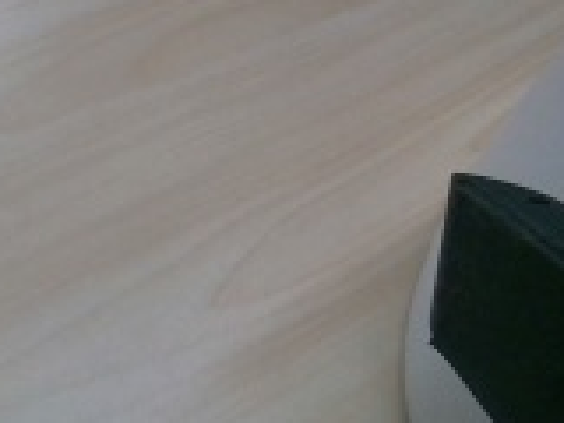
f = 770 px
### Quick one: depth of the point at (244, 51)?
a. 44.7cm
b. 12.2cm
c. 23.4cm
c.

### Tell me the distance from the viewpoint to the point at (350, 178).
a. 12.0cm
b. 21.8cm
b.

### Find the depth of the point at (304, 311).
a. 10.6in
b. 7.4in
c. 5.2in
b.

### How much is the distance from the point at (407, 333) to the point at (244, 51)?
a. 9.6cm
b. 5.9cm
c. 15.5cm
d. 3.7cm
a.

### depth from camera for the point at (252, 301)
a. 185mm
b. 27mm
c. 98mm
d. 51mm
a.

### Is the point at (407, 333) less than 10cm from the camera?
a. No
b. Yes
a.

